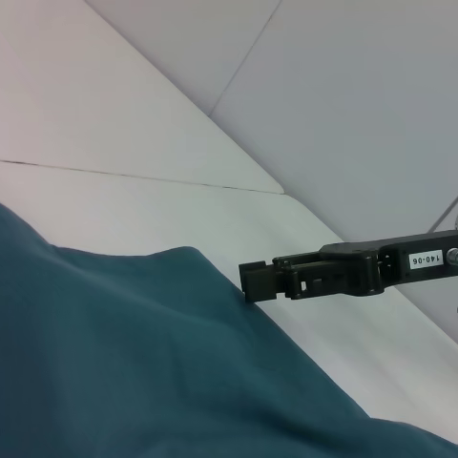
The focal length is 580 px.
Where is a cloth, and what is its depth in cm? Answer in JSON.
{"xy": [113, 357], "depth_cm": 29.3}
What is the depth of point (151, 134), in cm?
67.0
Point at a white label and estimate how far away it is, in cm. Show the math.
Position in the image: (430, 258)
Opposite edges: (409, 262), (442, 257)
Span in pixels = √((442 - 409)² + (262 - 257)²) = 33 px
Physical span ≈ 2.3 cm
Depth = focal length × physical span / span in pixels = 580 × 2.3 / 33 = 40.4 cm
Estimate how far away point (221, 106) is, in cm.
91.0
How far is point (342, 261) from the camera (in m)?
0.40
